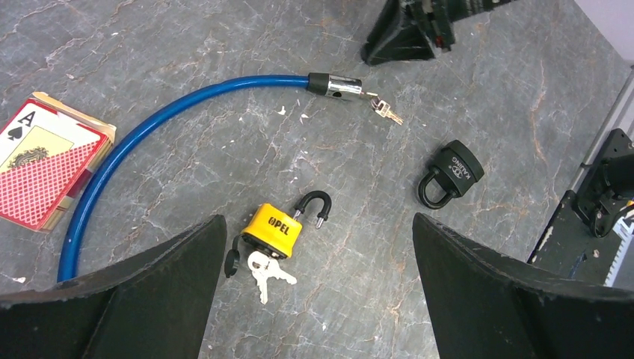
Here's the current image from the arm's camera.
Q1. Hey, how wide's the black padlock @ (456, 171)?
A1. 5.3 cm

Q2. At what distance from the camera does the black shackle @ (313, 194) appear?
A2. 33.0 cm

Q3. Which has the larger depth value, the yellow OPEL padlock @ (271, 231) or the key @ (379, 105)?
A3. the key

